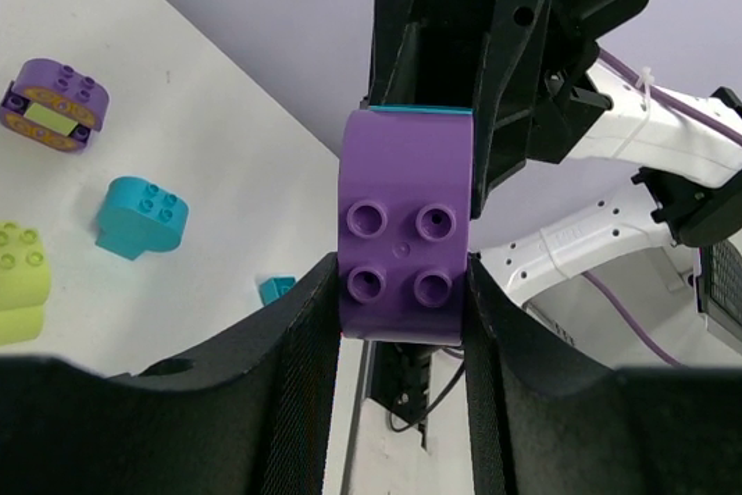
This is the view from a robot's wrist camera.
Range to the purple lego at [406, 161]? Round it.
The purple lego at [406, 161] sits about 13cm away.
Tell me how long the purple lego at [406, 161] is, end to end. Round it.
Somewhere around 6cm.
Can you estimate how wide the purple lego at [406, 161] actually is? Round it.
roughly 3cm
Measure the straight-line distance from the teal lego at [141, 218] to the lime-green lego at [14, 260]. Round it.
9cm or so.
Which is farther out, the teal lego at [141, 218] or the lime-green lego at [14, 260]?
My answer is the teal lego.
